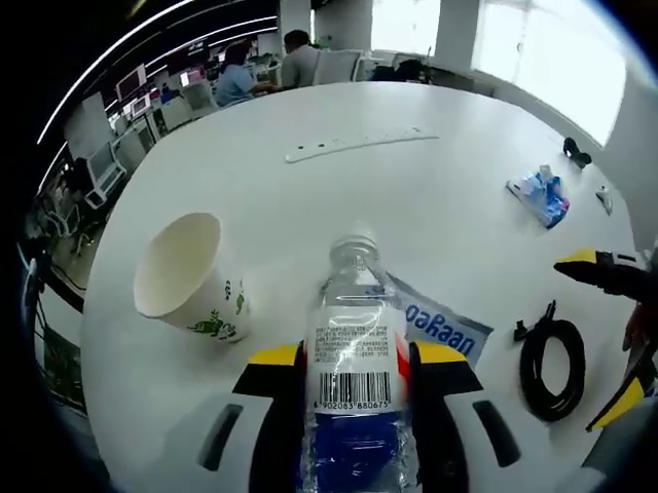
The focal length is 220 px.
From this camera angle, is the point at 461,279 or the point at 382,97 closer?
the point at 461,279

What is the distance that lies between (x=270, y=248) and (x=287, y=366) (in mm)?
135

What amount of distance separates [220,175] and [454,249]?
0.339 metres

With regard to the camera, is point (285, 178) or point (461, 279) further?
point (285, 178)

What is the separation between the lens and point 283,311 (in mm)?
162

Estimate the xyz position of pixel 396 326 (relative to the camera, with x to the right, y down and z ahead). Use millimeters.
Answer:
(22, 34, 97)

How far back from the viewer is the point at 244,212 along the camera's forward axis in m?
0.229

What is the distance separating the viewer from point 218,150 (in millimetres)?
338

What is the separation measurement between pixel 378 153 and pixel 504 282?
0.805 feet

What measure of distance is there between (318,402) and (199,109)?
2187mm

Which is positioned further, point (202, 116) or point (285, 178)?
point (202, 116)

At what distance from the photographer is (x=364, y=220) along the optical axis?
0.720 ft

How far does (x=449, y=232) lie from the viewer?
8.31 inches

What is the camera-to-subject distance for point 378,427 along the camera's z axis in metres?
0.067

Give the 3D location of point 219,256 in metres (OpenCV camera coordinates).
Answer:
(-0.068, 0.001, 0.099)

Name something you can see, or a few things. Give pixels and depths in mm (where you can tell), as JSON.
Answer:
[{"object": "blue tissue pack", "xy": [540, 195]}, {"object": "paper cup", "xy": [190, 277], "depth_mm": 125}, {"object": "round white table", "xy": [308, 205], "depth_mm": 232}, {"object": "clear water bottle", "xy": [355, 339]}, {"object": "long white strip", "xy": [360, 144], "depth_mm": 319}, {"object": "cable", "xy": [553, 365]}]

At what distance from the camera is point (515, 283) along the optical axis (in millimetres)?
174

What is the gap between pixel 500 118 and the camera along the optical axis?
56.0 cm
